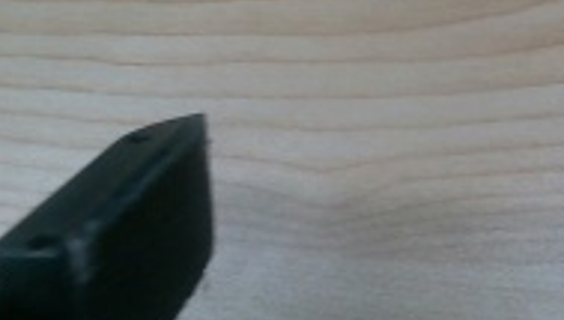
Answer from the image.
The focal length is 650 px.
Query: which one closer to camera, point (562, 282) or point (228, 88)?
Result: Point (562, 282).
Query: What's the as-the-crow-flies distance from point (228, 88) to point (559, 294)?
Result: About 85 millimeters.
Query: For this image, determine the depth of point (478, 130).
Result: About 136 millimeters.
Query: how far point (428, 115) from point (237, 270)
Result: About 52 millimeters.
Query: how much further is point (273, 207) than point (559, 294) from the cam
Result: About 21 millimeters.
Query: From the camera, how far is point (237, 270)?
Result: About 127 millimeters.
